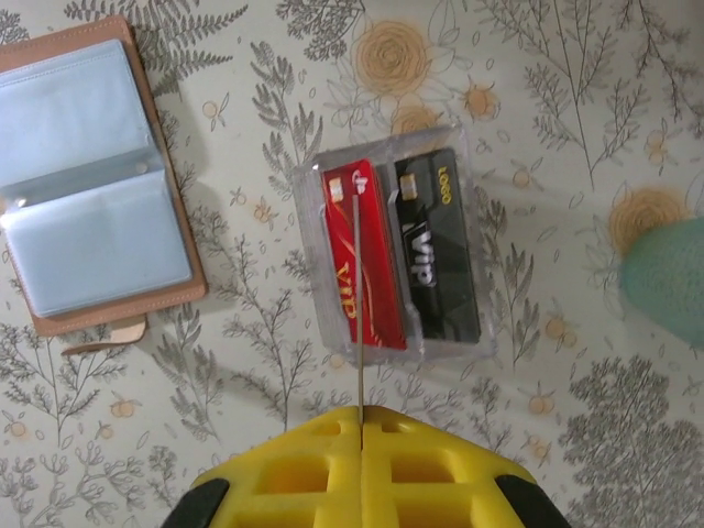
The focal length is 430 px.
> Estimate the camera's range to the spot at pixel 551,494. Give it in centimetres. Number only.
26.4
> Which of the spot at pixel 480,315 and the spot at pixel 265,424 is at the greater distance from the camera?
spot at pixel 265,424
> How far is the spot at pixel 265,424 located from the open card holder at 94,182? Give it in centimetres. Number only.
17.0
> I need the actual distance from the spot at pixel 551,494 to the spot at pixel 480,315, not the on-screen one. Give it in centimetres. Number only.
15.7
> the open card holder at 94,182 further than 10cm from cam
Yes
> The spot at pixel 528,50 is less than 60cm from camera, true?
Yes
